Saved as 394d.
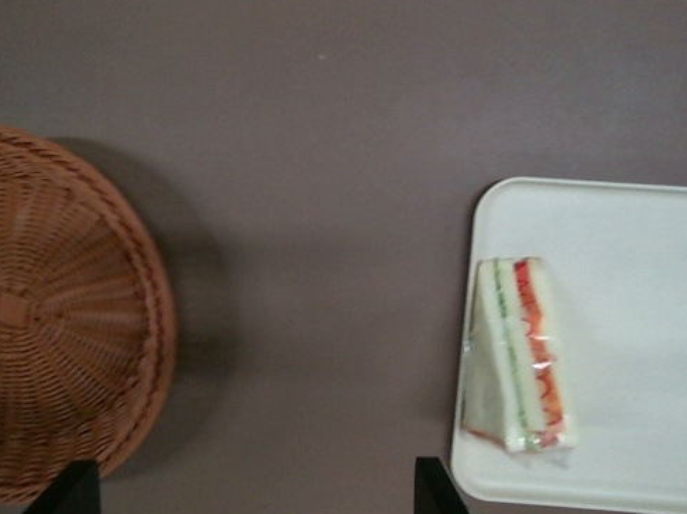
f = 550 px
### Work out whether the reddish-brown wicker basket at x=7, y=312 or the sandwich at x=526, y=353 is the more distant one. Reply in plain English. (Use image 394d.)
Probably the reddish-brown wicker basket.

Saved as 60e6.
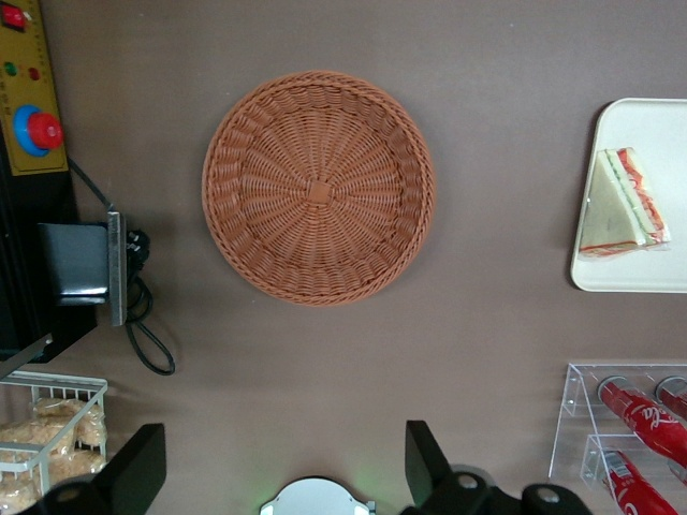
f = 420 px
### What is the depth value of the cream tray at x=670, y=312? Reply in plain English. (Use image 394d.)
About 431 mm.

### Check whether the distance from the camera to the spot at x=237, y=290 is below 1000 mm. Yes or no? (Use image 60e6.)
Yes

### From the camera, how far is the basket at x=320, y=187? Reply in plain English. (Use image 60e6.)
The depth is 558 mm.

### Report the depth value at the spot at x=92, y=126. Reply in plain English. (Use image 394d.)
It's roughly 432 mm from the lens.

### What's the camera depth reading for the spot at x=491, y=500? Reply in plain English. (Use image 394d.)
452 mm.

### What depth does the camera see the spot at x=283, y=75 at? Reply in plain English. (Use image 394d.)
The depth is 420 mm.

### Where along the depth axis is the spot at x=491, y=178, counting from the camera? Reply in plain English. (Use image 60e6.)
The spot at x=491, y=178 sits about 571 mm away.

